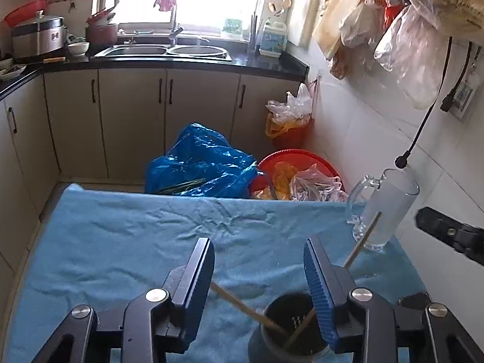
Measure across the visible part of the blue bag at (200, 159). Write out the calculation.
Physical span ~ 29.6 cm
Opposite edges: (158, 157), (255, 163)
Span in pixels = sqrt((255 - 158)**2 + (163 - 157)**2) = 97 px
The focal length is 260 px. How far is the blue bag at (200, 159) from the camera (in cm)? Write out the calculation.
Distance from the camera = focal length * physical span / span in pixels = 260 * 29.6 / 97 = 79.3 cm
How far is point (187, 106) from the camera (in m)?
1.279
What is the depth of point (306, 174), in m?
0.936
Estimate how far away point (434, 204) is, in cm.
55.1
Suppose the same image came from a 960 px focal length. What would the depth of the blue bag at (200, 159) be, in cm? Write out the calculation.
Distance from the camera = focal length * physical span / span in pixels = 960 * 29.6 / 97 = 292.9 cm
